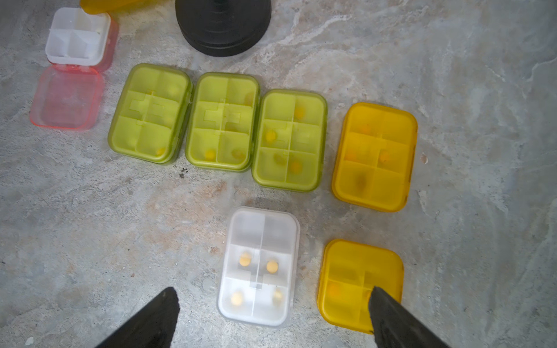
Query: Cutting the print down the middle and keeping only the right piece, would you still have most of the big orange box at <375, 157>?
Result: Yes
Query: Which thirds line would the big orange box at <375, 157> have to cross the centre of the frame to reach: right or left?
Result: Left
